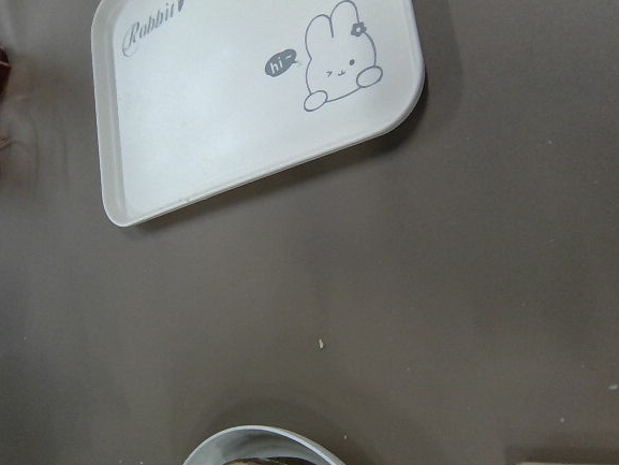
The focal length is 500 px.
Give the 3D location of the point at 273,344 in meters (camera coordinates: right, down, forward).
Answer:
(-0.025, 0.077, 0.343)

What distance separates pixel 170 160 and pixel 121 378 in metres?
0.20

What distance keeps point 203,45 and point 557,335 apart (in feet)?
1.08

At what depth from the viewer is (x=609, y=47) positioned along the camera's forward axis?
232mm

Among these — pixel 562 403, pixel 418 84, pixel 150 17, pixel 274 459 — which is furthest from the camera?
pixel 150 17

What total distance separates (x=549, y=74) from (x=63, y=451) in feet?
1.71

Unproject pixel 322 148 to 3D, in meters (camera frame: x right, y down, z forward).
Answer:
(0.008, -0.054, 0.320)

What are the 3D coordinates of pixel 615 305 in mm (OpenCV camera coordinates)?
(141, 34, 225)

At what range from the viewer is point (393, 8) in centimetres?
29.8

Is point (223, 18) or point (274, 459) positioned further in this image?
point (223, 18)

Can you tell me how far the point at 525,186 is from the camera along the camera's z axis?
0.825 ft

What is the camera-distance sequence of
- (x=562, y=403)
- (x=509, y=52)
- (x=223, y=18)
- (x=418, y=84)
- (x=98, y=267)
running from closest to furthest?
(x=562, y=403) < (x=509, y=52) < (x=418, y=84) < (x=223, y=18) < (x=98, y=267)

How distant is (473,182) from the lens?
267 mm

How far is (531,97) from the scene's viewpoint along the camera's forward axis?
251 mm

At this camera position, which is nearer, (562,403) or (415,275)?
(562,403)

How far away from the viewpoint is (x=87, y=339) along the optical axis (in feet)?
1.55

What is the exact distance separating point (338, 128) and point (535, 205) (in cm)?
13.0

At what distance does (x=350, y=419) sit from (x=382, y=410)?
0.02 meters

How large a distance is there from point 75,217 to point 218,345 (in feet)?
0.75

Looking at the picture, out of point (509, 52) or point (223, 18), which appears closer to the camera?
point (509, 52)

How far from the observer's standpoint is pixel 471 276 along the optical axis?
26.5 centimetres

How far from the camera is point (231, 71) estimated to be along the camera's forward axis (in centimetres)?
37.8

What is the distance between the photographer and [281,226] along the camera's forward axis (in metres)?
0.34
